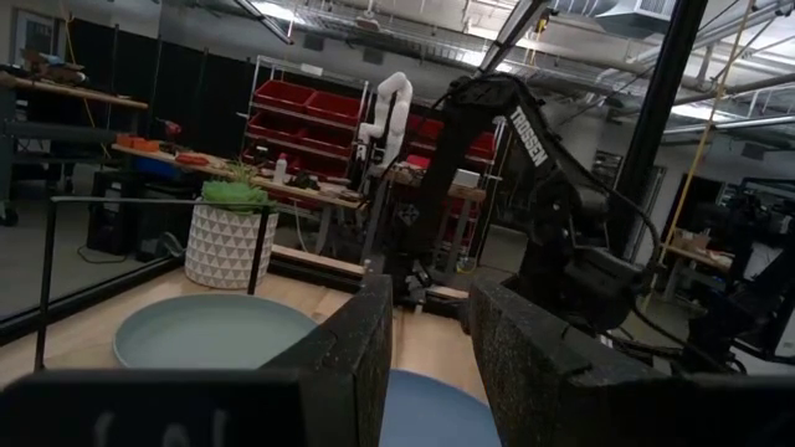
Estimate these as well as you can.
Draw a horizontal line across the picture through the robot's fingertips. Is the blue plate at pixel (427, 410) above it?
no
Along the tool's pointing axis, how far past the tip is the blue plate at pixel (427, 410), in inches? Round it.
~7 in
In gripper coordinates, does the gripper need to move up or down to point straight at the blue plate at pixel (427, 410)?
down
